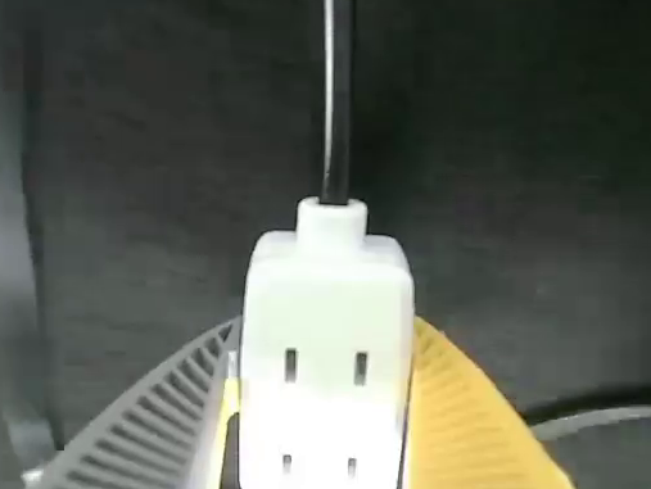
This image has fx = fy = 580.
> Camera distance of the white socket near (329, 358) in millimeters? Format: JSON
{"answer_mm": 110}
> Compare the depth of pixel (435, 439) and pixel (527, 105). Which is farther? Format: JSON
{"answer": "pixel (527, 105)"}
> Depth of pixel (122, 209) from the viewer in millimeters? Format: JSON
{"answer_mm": 152}
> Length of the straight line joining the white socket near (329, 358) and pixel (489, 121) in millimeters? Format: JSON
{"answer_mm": 65}
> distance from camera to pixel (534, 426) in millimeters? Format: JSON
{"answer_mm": 162}
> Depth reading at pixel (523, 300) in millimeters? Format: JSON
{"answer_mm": 149}
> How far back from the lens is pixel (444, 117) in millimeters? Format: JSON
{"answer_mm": 134}
